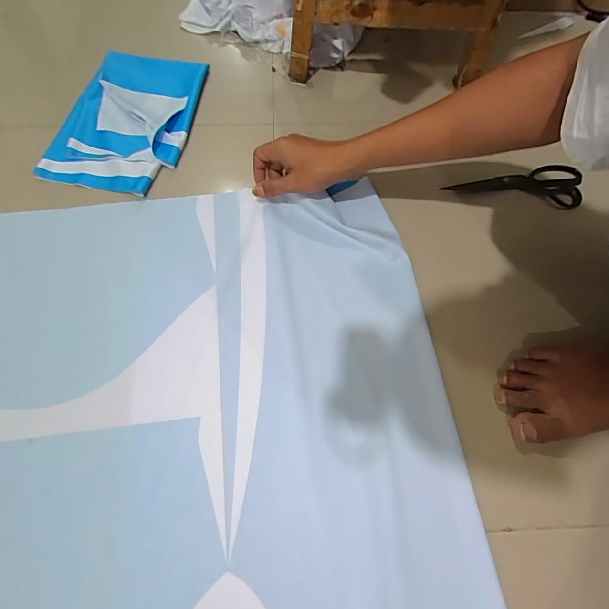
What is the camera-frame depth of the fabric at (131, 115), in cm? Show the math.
Opposite edges: (141, 55), (99, 189)
Actual size across the view ≈ 22.7 cm
Size in pixels = √((141 - 99)² + (189 - 55)²) = 140 px
Focal length ≈ 360 px
Depth = focal length · actual size / size in pixels = 360 · 22.7 / 140 = 58.4 cm
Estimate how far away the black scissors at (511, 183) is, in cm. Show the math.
Opposite edges: (445, 186), (579, 205)
Actual size across the view ≈ 21.0 cm
Size in pixels = √((579 - 445)² + (205 - 186)²) = 135 px
Depth = focal length · actual size / size in pixels = 360 · 21.0 / 135 = 56.0 cm
